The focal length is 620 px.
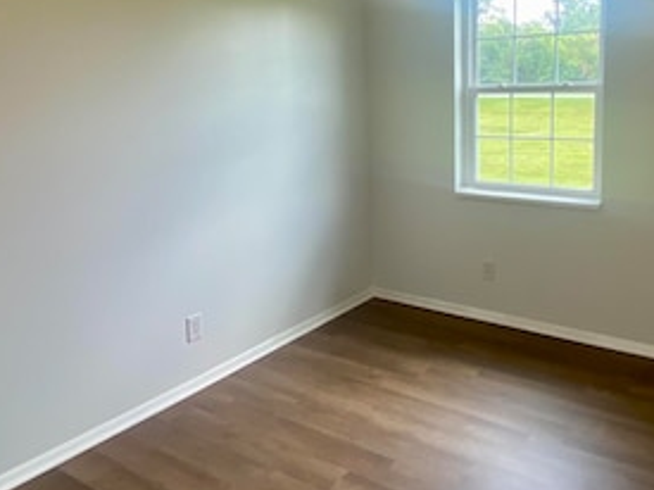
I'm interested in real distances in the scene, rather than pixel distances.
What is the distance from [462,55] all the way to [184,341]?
2208 mm

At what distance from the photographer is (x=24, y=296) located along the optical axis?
8.25ft

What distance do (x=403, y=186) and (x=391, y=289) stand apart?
72 cm

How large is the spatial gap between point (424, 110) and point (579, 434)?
2.01 metres

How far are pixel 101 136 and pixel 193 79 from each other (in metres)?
0.54

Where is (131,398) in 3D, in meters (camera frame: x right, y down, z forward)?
(-0.83, 0.64, 2.97)

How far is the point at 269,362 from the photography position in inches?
136

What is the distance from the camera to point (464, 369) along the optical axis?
10.6ft

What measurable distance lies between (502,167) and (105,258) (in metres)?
2.22

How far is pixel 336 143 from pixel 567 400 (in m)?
1.95

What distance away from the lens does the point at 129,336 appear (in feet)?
9.50

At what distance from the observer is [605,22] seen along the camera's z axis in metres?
2.94

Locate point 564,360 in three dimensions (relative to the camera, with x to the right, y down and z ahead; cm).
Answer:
(125, 58, 324)

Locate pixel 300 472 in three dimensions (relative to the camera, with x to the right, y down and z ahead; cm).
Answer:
(-8, 83, 254)

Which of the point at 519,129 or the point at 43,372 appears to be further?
the point at 519,129

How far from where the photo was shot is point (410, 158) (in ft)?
12.8

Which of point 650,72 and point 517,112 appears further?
point 517,112

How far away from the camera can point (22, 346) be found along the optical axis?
8.36ft

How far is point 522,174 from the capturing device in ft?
11.6

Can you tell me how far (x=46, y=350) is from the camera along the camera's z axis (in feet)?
8.61
